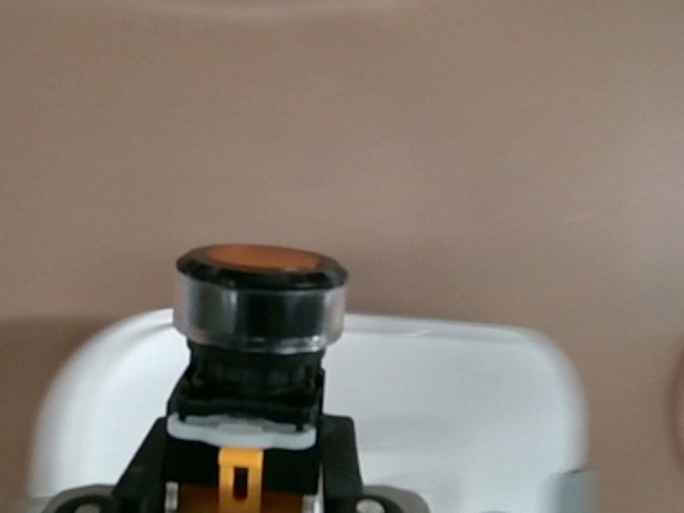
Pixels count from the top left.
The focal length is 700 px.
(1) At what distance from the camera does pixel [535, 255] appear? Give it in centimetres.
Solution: 64.5
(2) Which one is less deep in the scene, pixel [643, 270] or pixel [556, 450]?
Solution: pixel [556, 450]
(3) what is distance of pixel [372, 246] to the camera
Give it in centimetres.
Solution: 55.8
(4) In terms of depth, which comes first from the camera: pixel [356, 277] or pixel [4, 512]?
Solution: pixel [4, 512]
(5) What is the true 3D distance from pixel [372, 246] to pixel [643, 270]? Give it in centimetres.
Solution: 32.0
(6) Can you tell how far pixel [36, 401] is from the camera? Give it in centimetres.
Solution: 43.5
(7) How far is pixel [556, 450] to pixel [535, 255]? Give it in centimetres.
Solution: 23.5
